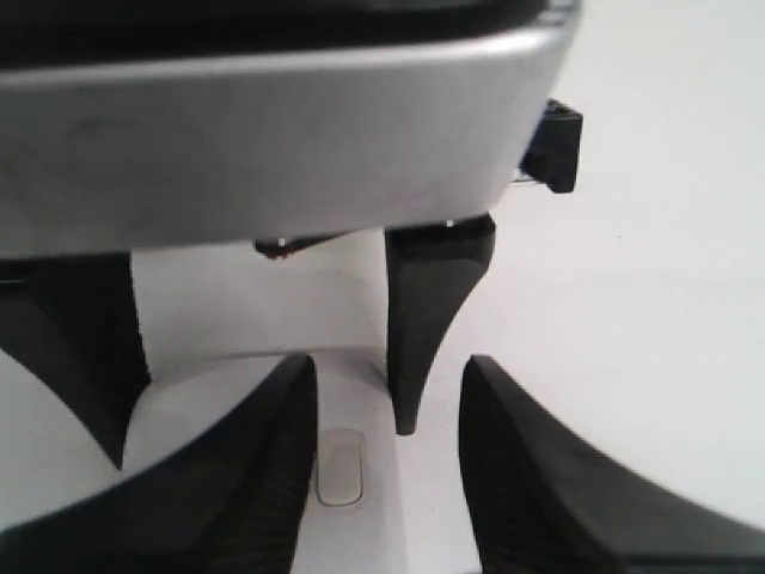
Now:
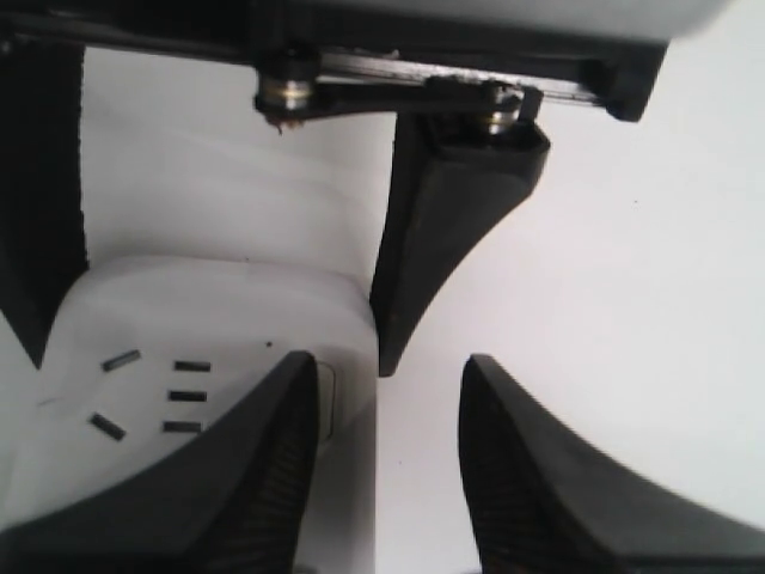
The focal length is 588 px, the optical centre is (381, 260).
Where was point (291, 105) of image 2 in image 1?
[282, 243]
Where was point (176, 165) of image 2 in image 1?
[214, 277]
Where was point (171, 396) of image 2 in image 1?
hidden
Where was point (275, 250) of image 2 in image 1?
[303, 335]
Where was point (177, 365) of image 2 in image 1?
hidden
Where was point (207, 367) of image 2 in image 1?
hidden
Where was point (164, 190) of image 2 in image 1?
[207, 300]
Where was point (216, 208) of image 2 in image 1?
[251, 307]
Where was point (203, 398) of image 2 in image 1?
hidden
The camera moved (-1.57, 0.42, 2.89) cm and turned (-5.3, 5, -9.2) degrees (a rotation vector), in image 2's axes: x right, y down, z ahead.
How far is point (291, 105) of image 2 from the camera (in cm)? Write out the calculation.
In image 1: (282, 243)
Lens distortion: small
With the camera's turn undone = (282, 243) rotated by (5.3, -5, 9.2) degrees = (236, 167)
Shift in y = 167 - 105 = 62 px
Pixels from centre = 167 - 260 = -93 px
Depth = (focal length * move down - pixels from centre * move ahead) / shift = (588 * 0.42 - (-93) * 2.89) / 62 = (246.96 - (-268.77)) / 62 = 515.73 / 62 = 8.3 cm
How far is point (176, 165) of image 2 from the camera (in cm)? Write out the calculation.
In image 1: (214, 277)
Lens distortion: small
With the camera's turn undone = (214, 277) rotated by (5.3, -5, 9.2) degrees = (160, 190)
Shift in y = 190 - 165 = 25 px
Pixels from centre = 190 - 260 = -70 px
Depth = (focal length * move down - pixels from centre * move ahead) / shift = (588 * 0.42 - (-70) * 2.89) / 25 = (246.96 - (-202.3)) / 25 = 449.26 / 25 = 18.0 cm
